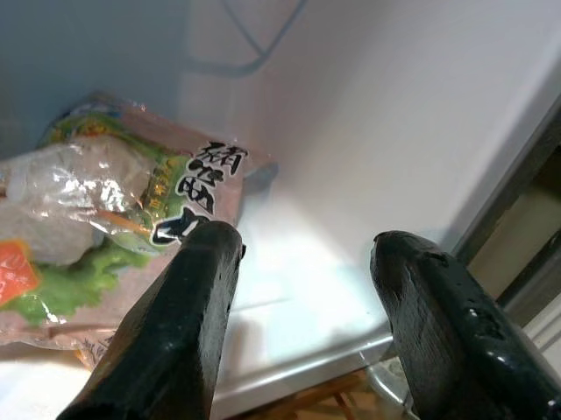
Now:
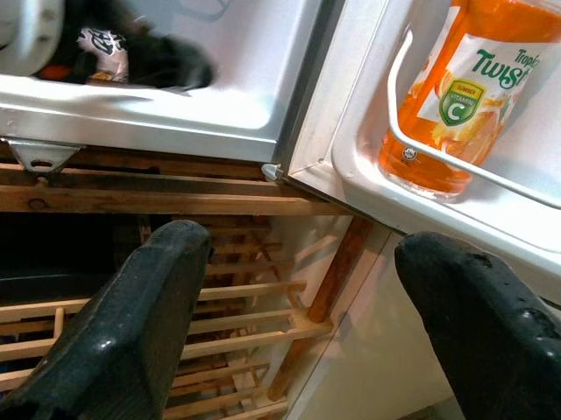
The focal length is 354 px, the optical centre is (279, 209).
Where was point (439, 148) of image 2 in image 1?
out of view
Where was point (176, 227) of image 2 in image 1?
on the gripper
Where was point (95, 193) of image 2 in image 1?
out of view
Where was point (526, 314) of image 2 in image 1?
on the gripper
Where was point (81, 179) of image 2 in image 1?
out of view
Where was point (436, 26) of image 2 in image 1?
out of view
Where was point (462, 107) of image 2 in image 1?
out of view
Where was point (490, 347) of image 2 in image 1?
on the gripper
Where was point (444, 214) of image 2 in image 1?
out of view
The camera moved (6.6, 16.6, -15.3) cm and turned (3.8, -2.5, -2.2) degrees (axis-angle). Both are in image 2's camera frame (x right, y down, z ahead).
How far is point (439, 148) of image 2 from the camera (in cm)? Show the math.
In image 1: out of view, so can't triangulate
Estimated depth ≈ 17.7 cm
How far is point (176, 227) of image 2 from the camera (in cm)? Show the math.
In image 1: it moves with the camera, so can't triangulate
Estimated depth ≈ 8.9 cm
